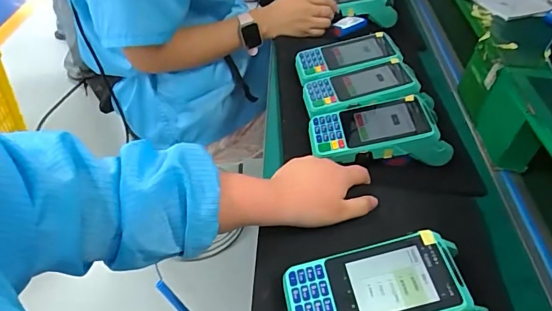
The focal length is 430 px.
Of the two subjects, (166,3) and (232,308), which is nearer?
(166,3)

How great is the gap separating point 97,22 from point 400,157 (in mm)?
493

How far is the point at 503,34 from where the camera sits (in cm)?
60.8

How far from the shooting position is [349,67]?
0.624 metres

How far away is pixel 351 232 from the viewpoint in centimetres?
44.6

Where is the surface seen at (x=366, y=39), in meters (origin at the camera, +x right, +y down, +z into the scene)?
(0.140, -0.179, 0.661)

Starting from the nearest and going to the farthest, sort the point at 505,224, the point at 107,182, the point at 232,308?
the point at 107,182 < the point at 505,224 < the point at 232,308

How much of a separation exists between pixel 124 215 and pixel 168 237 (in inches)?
1.83

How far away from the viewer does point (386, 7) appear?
77.1cm

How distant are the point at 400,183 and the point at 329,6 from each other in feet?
1.202

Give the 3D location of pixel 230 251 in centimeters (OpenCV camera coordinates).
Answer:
(-14.3, 30.3, 135.3)

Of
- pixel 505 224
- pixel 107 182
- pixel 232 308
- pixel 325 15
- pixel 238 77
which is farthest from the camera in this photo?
pixel 232 308

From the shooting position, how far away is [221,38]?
2.484ft

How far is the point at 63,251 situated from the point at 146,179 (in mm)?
82

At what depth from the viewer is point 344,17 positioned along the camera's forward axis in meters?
0.783

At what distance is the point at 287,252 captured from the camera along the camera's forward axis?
0.425 metres

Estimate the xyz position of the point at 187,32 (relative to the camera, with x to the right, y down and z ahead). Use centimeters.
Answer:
(-15.6, -21.5, 74.8)

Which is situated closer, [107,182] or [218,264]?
[107,182]

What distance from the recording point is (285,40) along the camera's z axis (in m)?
0.766

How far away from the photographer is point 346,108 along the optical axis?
1.843ft

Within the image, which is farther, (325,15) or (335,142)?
(325,15)

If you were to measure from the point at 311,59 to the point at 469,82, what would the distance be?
9.49 inches

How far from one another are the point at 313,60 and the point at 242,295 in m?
0.886
